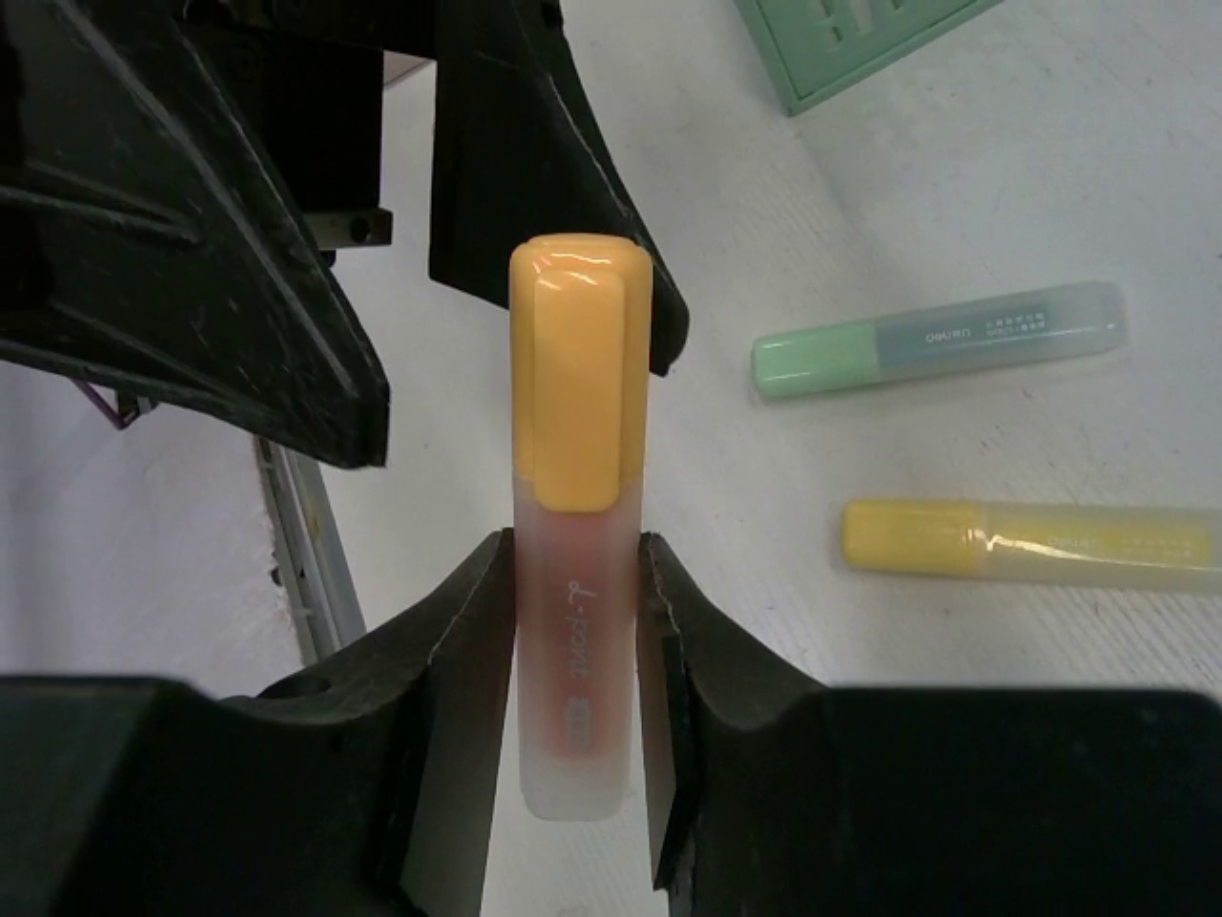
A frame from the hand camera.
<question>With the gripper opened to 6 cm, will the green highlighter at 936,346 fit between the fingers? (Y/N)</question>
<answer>Y</answer>
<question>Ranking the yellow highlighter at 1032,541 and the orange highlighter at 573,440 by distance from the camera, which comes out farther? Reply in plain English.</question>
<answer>From the camera's viewpoint, the farther of the yellow highlighter at 1032,541 and the orange highlighter at 573,440 is the yellow highlighter.</answer>
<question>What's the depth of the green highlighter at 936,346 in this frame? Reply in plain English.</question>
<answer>The z-distance from the camera to the green highlighter at 936,346 is 25.2 cm.</answer>
